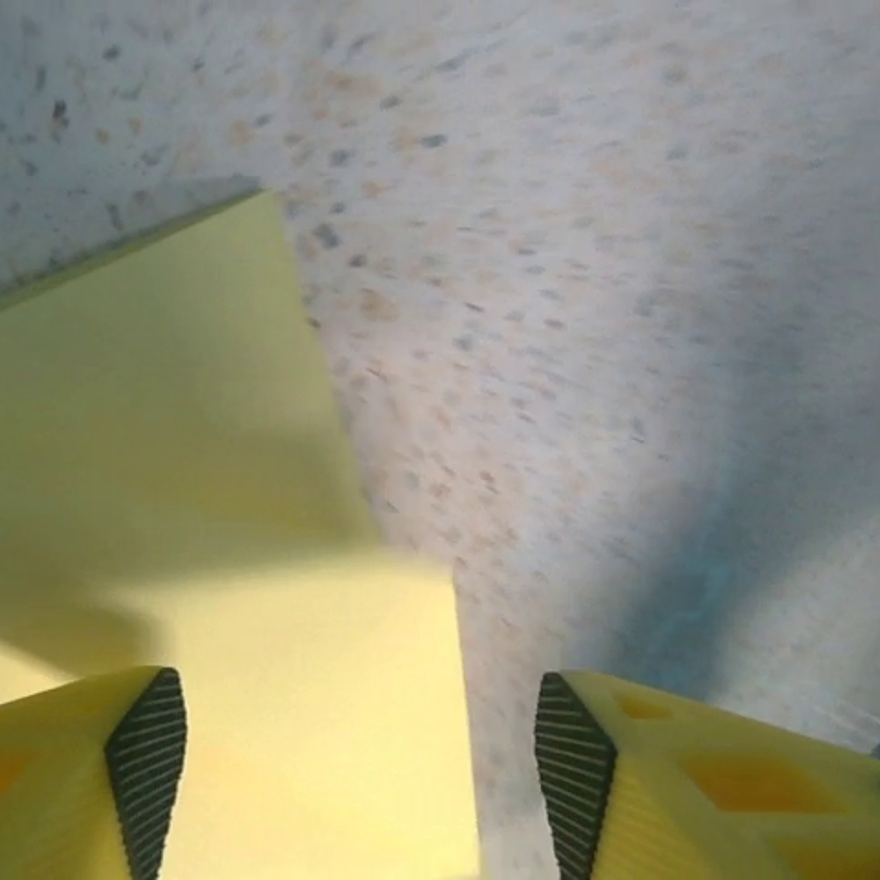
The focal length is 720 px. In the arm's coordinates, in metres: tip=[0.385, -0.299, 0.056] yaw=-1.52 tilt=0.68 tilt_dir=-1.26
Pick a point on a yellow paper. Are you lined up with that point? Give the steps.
Yellow paper: pixel (96, 475)
Going straight down, the gripper lands at: (215, 579)
Offset right in the picture ≈ -0.018 m
Offset up in the picture ≈ 0.023 m
Picture right, in the arm's axes = (cos(yaw), sin(yaw)) = (cos(-1.52), sin(-1.52)) = (0.051, -0.999)
Picture up, in the arm's axes = (-sin(yaw), cos(yaw)) = (0.999, 0.051)
Move = offset right · picture right + offset up · picture up = -0.018 · (0.051, -0.999) + 0.023 · (0.999, 0.051) = (0.022, 0.019) m
Goal = tip + move = (0.385, -0.299) + (0.022, 0.019) = (0.407, -0.280) m
Distance to move = √(0.022² + 0.019²) = 0.029 m
Lined up (within 0.02 m)? 0.029 ≥ 0.02, so no
